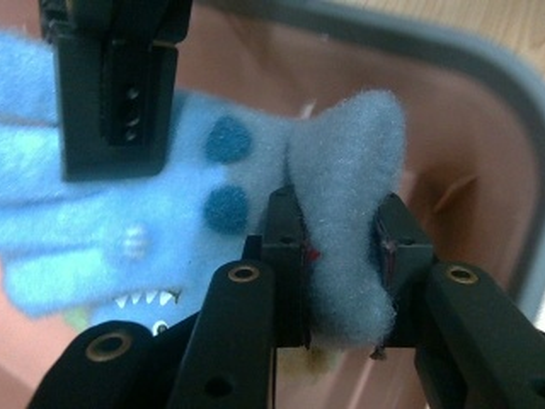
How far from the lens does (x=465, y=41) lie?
0.091 meters

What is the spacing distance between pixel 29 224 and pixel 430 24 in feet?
0.391

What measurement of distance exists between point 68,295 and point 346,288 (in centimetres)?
8.1

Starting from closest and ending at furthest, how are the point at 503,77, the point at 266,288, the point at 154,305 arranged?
the point at 266,288
the point at 503,77
the point at 154,305

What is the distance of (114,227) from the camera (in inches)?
4.22

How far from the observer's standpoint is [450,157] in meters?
0.137

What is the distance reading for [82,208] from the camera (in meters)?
0.106

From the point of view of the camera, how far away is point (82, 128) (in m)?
0.088

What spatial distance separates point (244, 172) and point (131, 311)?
0.172 feet

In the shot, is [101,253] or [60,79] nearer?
[60,79]

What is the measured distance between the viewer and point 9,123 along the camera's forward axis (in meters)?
0.094

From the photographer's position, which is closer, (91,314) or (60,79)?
(60,79)

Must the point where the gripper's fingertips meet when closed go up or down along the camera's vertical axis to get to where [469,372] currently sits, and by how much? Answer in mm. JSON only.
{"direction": "down", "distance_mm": 16}

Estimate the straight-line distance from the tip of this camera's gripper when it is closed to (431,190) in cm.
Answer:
7.5

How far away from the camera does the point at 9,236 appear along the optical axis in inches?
4.06

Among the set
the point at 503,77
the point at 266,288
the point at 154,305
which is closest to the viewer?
the point at 266,288

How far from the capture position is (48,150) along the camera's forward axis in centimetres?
9.7

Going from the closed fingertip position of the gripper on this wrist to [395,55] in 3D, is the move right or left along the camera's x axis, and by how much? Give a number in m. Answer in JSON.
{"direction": "right", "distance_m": 0.018}

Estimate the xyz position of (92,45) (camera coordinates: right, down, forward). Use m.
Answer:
(-0.037, -0.033, 0.078)

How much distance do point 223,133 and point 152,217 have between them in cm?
3.3

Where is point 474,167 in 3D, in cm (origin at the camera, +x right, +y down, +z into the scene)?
(7.1, -1.3, 12.6)

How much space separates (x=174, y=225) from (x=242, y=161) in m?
0.028

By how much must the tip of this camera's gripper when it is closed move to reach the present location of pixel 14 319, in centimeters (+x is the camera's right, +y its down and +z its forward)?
(-15.7, 5.5, 9.7)

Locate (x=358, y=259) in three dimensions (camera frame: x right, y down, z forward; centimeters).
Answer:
(1.9, 1.2, 8.0)

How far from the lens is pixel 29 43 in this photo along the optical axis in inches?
3.51

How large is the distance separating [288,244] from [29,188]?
0.071m
